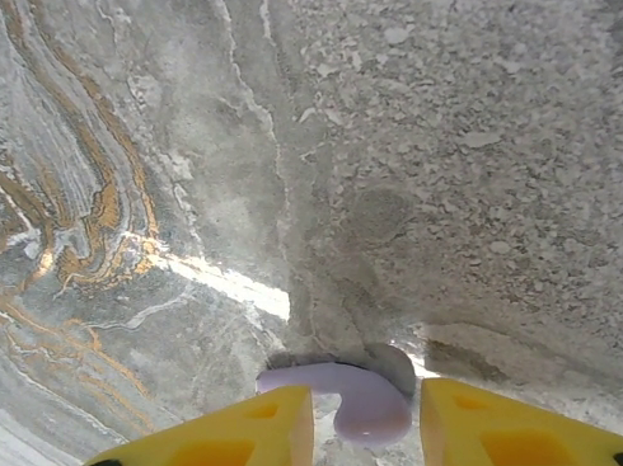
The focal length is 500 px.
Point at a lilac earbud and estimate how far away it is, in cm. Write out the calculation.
Position in the image: (374, 415)
Opposite edges: (289, 367), (406, 431)
Size in pixels = sqrt((406 - 289)^2 + (431 - 367)^2) = 133 px
Actual size ≈ 2.8 cm
Distance = focal length * actual size / size in pixels = 500 * 2.8 / 133 = 10.5 cm
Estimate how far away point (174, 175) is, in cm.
9.9
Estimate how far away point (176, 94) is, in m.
0.093
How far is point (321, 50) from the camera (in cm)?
8.7
